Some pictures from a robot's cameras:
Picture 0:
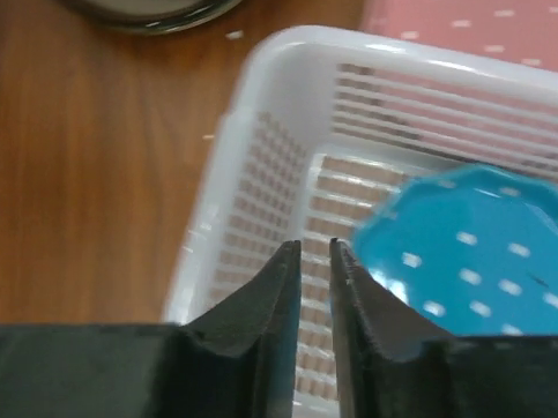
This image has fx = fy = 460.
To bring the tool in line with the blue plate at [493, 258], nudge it right.
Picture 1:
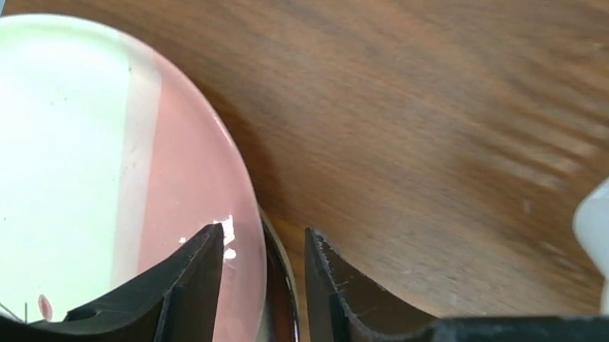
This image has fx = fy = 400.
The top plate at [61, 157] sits 99 mm from the gripper's fingertips.
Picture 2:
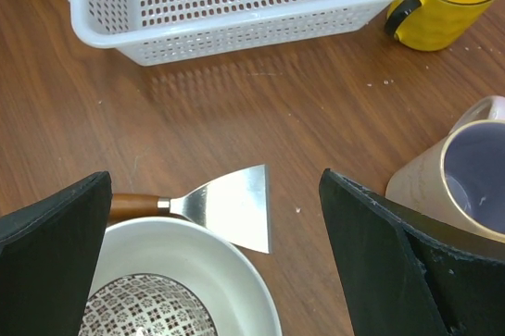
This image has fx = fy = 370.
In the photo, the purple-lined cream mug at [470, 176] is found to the right of the gripper.
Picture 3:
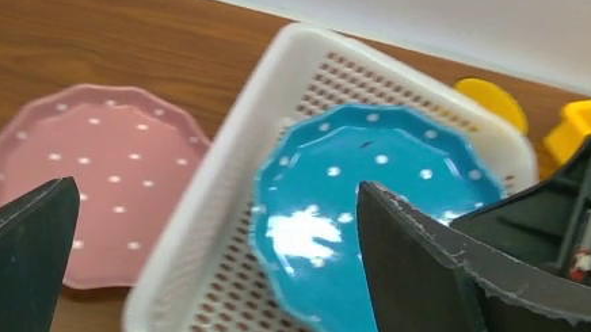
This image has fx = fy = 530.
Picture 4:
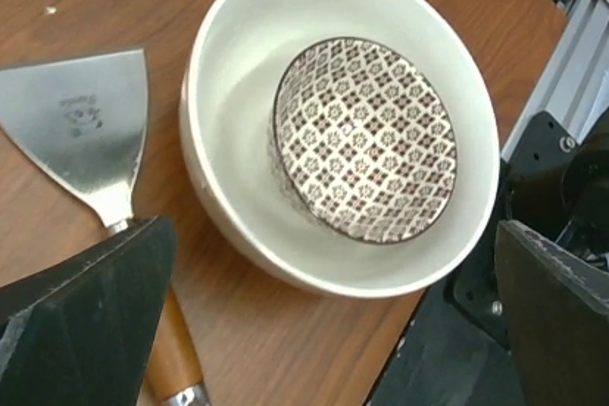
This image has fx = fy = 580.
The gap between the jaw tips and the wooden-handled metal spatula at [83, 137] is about 210 mm.
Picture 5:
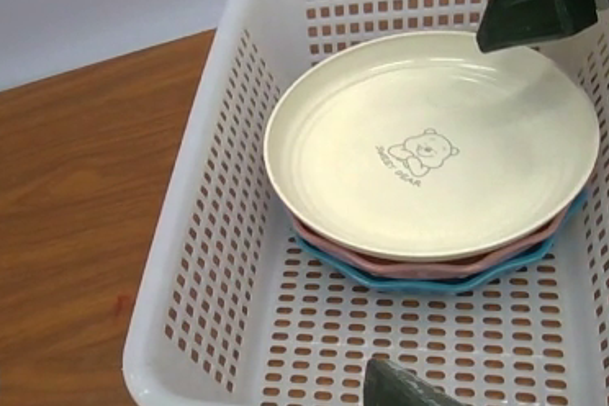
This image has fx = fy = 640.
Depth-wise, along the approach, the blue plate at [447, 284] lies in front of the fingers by 161 mm.
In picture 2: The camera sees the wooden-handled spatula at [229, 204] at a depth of 368 mm.
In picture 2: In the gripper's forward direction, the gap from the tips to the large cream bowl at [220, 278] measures 23 mm.
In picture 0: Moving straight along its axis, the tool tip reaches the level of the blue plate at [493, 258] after 86 mm.
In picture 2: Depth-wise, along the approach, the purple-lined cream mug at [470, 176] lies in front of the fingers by 97 mm.
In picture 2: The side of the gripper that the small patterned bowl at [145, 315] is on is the left.
